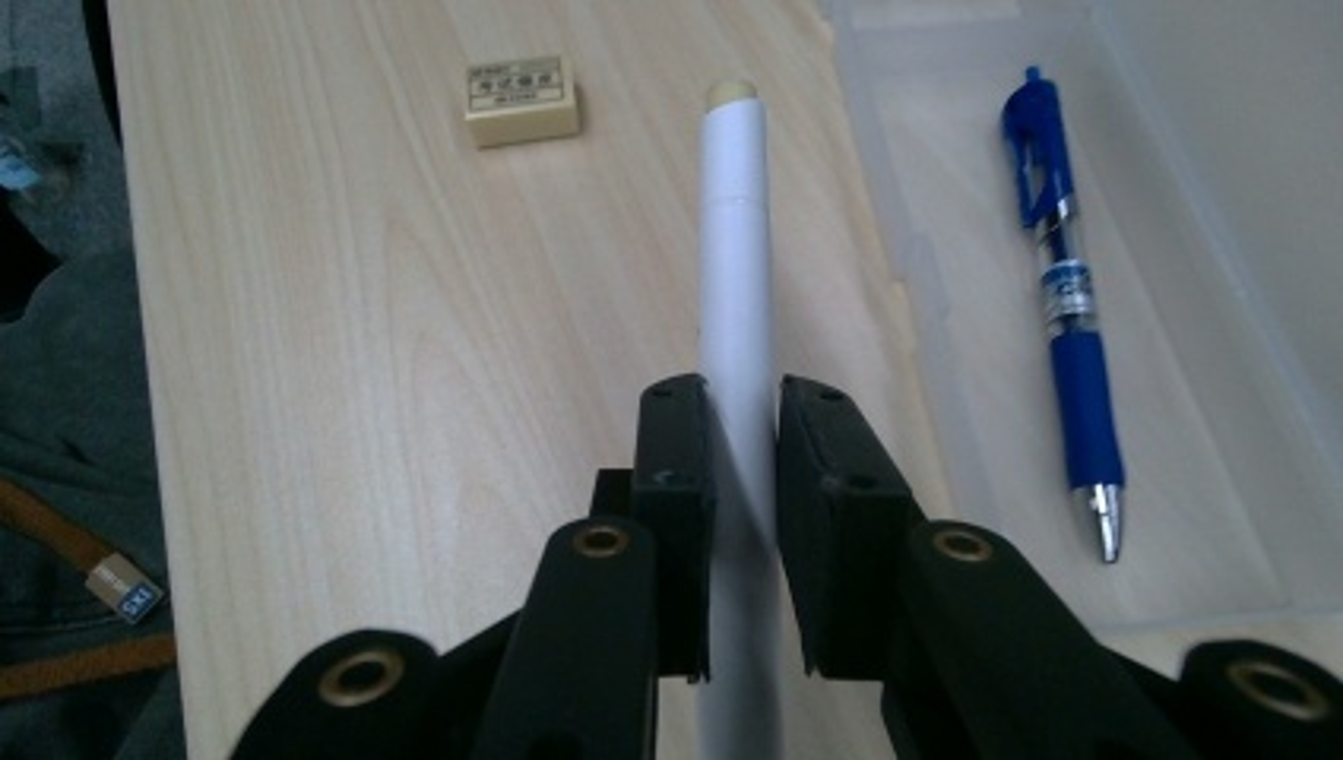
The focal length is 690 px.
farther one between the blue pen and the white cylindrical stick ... The blue pen.
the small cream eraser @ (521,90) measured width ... 31 mm.
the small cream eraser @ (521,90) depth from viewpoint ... 200 mm.
